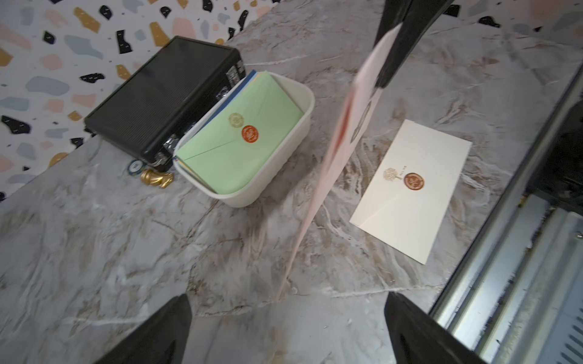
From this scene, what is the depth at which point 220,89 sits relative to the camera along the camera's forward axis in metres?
0.445

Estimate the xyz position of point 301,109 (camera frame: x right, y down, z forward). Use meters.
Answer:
(0.026, -0.143, 0.390)

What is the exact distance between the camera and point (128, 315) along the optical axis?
0.966ft

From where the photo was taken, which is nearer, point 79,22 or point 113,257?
point 113,257

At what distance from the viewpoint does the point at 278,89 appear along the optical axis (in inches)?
15.33

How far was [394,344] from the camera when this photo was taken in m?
0.087

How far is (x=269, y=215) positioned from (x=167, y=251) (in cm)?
17.3

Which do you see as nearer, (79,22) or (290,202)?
(290,202)

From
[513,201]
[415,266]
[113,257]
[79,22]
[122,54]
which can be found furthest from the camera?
[122,54]

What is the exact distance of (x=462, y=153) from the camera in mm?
338

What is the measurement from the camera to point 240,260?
1.015ft

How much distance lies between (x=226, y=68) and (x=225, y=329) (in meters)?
0.454

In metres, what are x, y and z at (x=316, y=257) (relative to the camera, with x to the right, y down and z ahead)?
(0.041, 0.092, 0.297)

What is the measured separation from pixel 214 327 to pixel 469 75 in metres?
0.623

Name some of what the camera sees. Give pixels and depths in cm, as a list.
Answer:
- storage box [299, 133]: 34.8 cm

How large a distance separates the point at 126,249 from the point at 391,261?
41.7cm

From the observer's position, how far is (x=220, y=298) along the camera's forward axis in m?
0.289

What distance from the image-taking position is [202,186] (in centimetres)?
30.1
